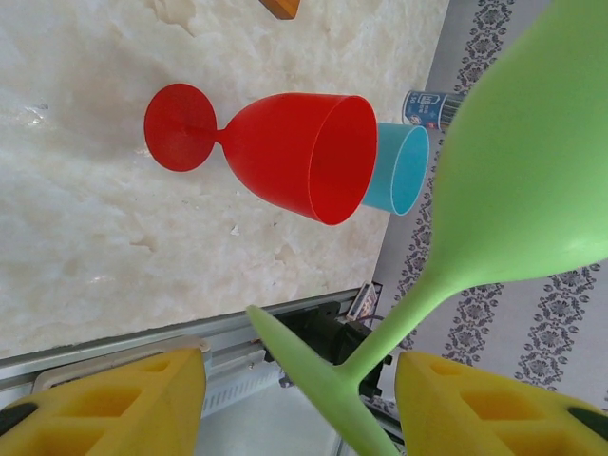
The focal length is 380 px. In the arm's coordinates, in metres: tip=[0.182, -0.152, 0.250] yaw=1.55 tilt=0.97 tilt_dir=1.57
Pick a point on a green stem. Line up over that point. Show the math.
Green stem: pixel (429, 292)
Spot straight below the gripper: (300, 367)
Error right in the image ≈ 0.046 m
Error up in the image ≈ 0.004 m
Image right, in the arm's axes = (cos(yaw), sin(yaw)) = (cos(1.55), sin(1.55)) = (0.021, 1.000)
Image up, in the arm's axes = (-sin(yaw), cos(yaw)) = (-1.000, 0.021)
Move = error right · image right + error up · image up = 0.046 · (0.021, 1.000) + 0.004 · (-1.000, 0.021) = (-0.003, 0.046) m
Goal = tip + move = (0.182, -0.152) + (-0.003, 0.046) = (0.179, -0.106) m
Length of the move = √((-0.003)² + 0.046²) = 0.046 m
Lined up already (within 0.02 m)? 0.046 ≥ 0.02, so no
